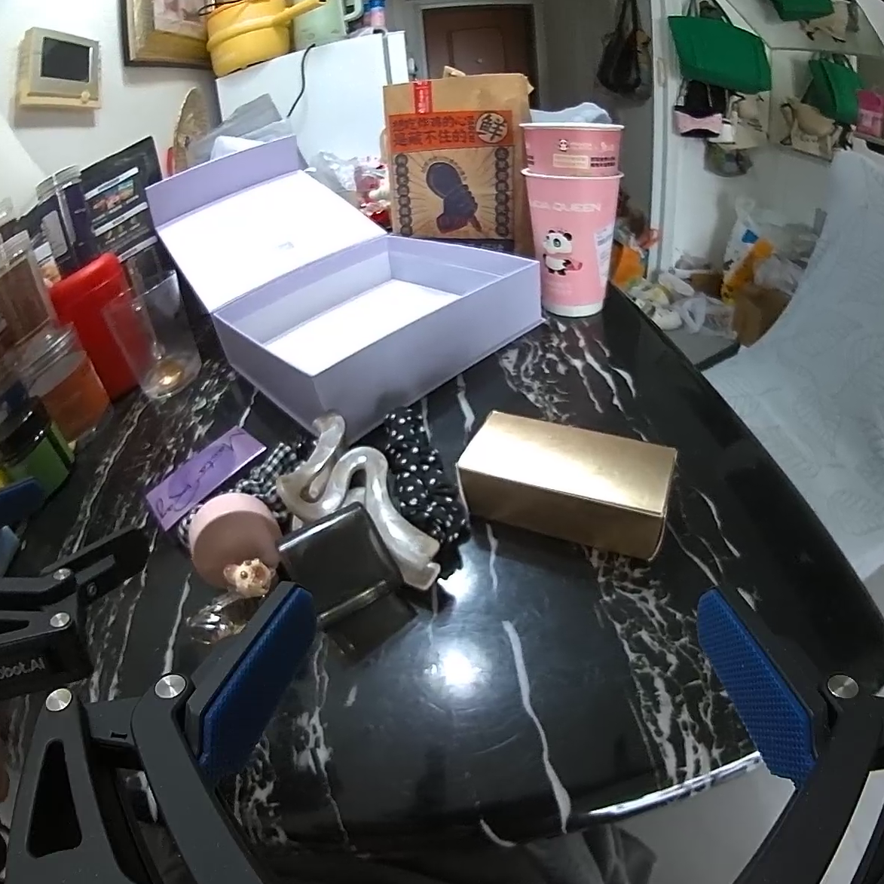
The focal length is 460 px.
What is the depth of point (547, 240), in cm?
36.1
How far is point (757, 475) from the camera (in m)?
0.249
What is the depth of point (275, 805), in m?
0.128
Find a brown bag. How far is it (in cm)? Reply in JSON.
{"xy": [455, 136], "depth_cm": 38.6}
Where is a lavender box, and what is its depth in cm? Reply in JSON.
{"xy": [334, 313], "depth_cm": 44.6}
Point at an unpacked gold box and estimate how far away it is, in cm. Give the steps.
Pixel: (555, 480)
Endpoints: (460, 457), (667, 506)
Size in the image = √((667 − 460)² + (506 − 457)²) = 213 px
Real size ≈ 9.8 cm
Distance from the camera = focal length × real size / size in the image = 460 × 9.8 / 213 = 21.2 cm
